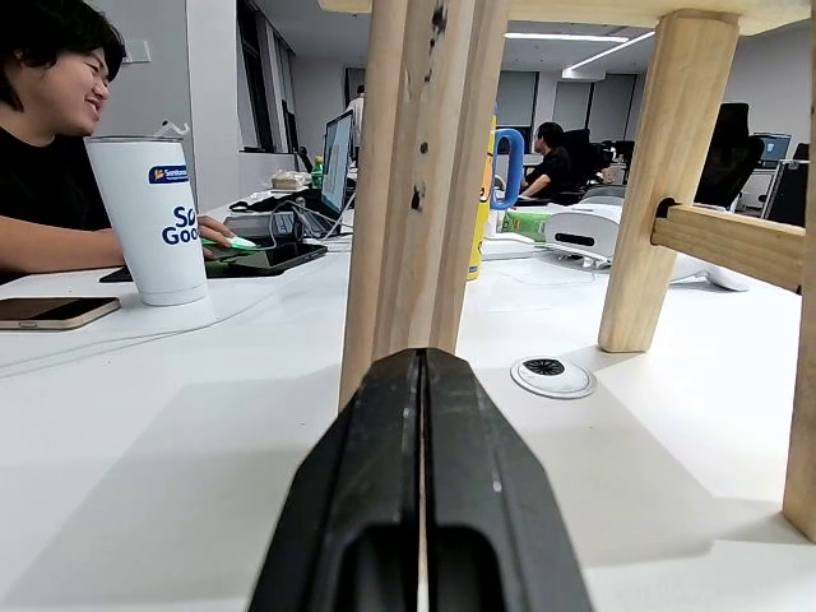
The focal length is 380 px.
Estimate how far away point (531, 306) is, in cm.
41.5
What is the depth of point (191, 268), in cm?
43.2
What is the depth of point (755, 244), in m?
0.189
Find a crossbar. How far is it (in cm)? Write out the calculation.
Pixel: (727, 242)
Edge pixels: (723, 266), (740, 216)
Size in the image = sqrt((740 - 723)^2 + (266 - 216)^2) = 53 px
Real size ≈ 2.6 cm
Distance from the camera = focal length * real size / size in the image = 380 * 2.6 / 53 = 18.6 cm
